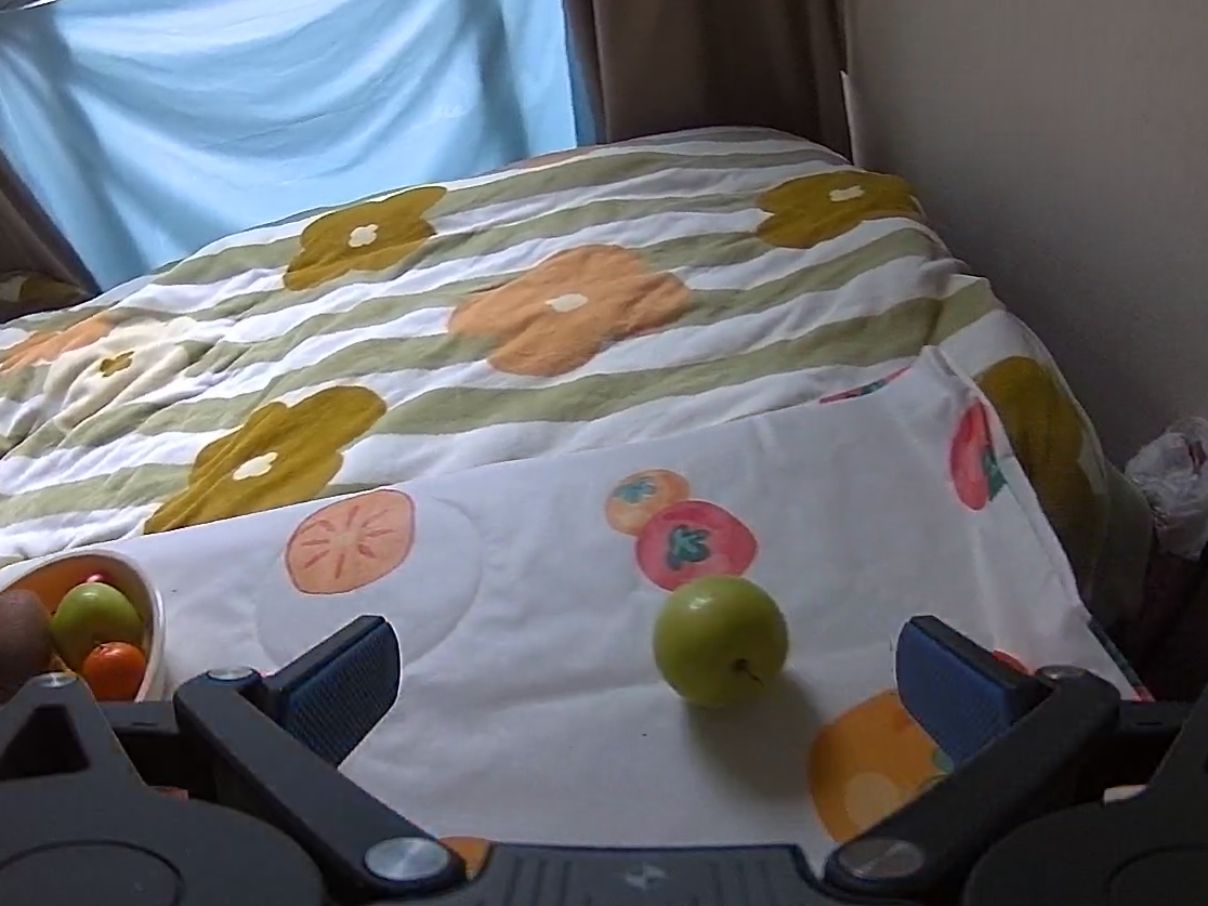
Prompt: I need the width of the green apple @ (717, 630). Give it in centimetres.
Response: Around 5.3 cm, I'd say.

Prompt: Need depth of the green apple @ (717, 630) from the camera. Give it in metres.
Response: 0.304 m or so.

